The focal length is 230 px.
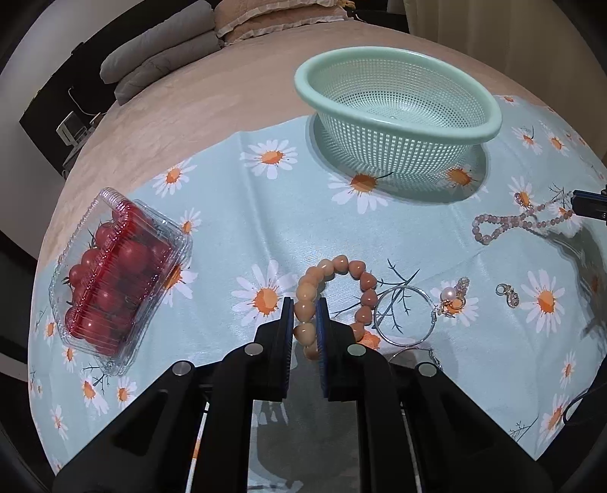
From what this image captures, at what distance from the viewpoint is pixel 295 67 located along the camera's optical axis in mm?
377

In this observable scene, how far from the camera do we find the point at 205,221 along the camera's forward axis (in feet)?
0.684

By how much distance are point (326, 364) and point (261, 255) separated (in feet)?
0.390

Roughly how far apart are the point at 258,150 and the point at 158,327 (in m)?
0.204

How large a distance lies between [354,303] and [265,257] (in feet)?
0.245

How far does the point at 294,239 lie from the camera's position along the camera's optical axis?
0.183 metres

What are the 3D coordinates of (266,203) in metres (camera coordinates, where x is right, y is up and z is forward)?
(-0.032, 0.039, 0.203)

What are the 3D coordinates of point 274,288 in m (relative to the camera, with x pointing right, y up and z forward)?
(-0.021, -0.030, 0.167)

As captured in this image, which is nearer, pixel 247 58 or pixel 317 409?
pixel 317 409

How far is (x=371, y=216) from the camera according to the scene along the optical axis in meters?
0.184

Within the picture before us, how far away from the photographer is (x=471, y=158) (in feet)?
0.652

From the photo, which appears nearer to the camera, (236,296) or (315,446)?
(315,446)

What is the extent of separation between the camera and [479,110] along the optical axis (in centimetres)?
16.0

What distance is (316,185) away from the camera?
0.206 metres

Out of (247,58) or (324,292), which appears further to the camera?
(247,58)

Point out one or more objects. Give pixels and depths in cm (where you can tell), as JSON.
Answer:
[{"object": "pearl charm", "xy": [450, 296], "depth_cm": 14.5}, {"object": "orange bead bracelet", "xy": [341, 267]}, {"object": "silver bangle", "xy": [404, 314]}, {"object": "small silver charm", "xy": [508, 294]}, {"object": "empty green basket", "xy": [398, 99], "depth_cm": 25.6}, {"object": "daisy cloth", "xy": [227, 235], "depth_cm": 19.5}]

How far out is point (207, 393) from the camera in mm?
64

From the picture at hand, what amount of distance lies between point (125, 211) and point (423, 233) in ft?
0.810
